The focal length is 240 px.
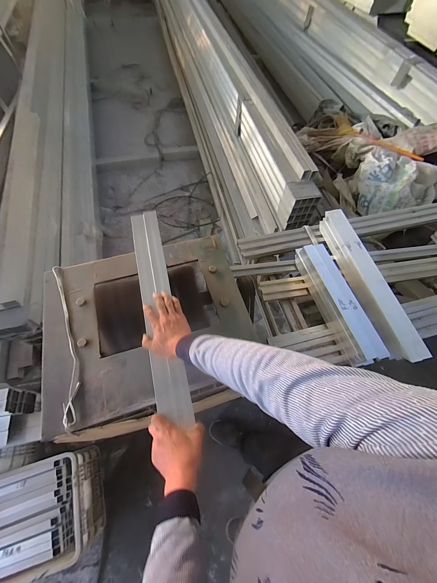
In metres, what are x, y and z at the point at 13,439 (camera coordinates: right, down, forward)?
(-0.762, 0.551, 0.902)

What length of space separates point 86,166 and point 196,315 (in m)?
1.677

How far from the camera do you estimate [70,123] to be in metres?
1.844

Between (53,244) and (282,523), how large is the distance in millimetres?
1501

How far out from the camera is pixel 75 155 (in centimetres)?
172.8

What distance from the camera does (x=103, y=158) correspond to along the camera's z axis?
201.3 cm

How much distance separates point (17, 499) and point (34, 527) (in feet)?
0.386

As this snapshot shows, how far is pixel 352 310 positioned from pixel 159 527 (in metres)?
0.770

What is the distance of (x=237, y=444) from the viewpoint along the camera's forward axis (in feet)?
3.762

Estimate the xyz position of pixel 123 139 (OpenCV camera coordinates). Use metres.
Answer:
(-0.858, -1.367, 2.187)

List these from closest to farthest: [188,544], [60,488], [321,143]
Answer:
1. [188,544]
2. [60,488]
3. [321,143]

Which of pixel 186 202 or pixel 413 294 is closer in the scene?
pixel 413 294

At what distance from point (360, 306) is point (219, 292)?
48.8 cm

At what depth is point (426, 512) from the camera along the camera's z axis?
166 mm

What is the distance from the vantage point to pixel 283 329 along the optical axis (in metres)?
1.448

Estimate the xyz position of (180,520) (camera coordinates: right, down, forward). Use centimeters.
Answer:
(-6.1, 36.7, 39.0)

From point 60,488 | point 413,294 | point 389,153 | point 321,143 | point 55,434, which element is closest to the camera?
point 55,434

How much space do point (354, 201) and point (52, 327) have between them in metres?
1.923

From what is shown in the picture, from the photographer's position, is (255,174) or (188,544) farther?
(255,174)

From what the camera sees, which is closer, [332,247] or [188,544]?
[188,544]

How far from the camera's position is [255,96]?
5.408 feet

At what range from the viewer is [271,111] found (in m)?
1.547

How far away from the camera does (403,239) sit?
1.627 metres
